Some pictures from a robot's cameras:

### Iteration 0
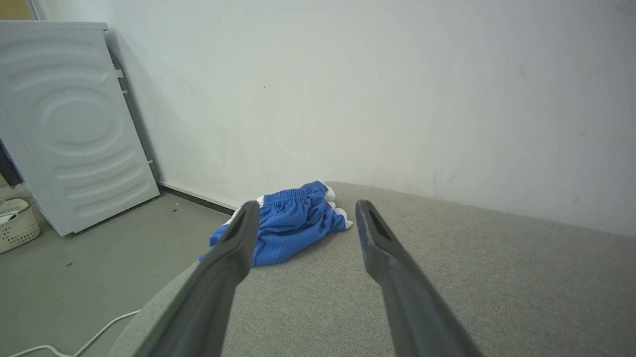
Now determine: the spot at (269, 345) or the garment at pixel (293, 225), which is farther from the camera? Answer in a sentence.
Looking at the spot at (269, 345) and the garment at pixel (293, 225), the one further back is the garment at pixel (293, 225).

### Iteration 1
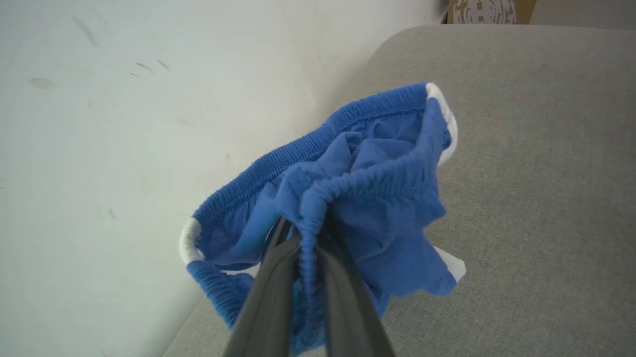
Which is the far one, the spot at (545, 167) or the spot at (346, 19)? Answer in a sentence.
Of the spot at (545, 167) and the spot at (346, 19), the one sitting further away is the spot at (346, 19).
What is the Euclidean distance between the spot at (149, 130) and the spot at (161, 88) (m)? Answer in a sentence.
A string stretched from the spot at (149, 130) to the spot at (161, 88) would measure 0.052 m.
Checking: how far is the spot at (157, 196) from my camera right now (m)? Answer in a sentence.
From where the picture was taken, the spot at (157, 196) is about 0.324 m away.
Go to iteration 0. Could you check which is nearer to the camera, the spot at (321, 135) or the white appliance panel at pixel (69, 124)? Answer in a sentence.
When the spot at (321, 135) and the white appliance panel at pixel (69, 124) are compared by distance to the camera, the closer is the spot at (321, 135).
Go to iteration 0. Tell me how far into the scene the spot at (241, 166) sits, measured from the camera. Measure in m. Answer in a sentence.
Seen from the camera, the spot at (241, 166) lies at a depth of 1.008 m.
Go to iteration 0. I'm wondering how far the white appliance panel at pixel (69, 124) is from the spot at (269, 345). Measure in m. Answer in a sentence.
The 3D distance between the spot at (269, 345) and the white appliance panel at pixel (69, 124) comes to 1.390 m.
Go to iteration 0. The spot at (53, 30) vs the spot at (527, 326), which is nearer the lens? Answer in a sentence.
From the camera's viewpoint, the closer of the spot at (53, 30) and the spot at (527, 326) is the spot at (527, 326).
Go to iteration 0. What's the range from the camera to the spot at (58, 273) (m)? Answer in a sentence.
Along the camera's viewing axis, the spot at (58, 273) is 0.972 m out.
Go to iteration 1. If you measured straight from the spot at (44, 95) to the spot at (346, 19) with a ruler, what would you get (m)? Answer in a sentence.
A string stretched from the spot at (44, 95) to the spot at (346, 19) would measure 0.481 m.
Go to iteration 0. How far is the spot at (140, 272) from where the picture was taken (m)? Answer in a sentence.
The distance between the lens and the spot at (140, 272) is 0.968 m.
